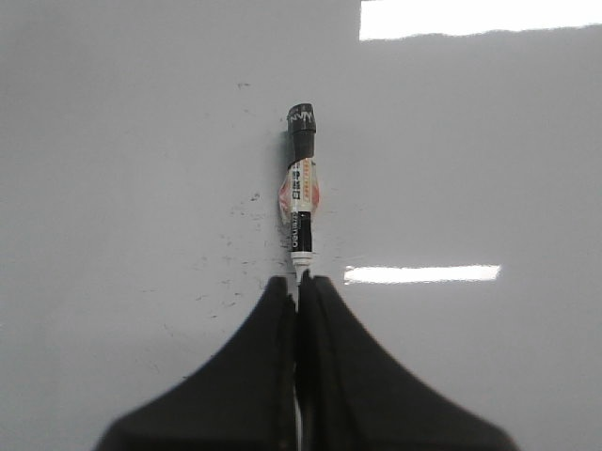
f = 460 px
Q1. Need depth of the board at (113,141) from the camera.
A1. 35.9 centimeters.

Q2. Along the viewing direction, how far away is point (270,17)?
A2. 37.9 centimeters.

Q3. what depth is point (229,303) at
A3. 33.3 centimeters.

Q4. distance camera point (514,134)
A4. 35.5 centimeters.

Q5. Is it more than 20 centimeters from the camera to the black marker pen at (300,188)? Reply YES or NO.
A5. YES.

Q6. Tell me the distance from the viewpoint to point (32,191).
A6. 35.1 centimeters.

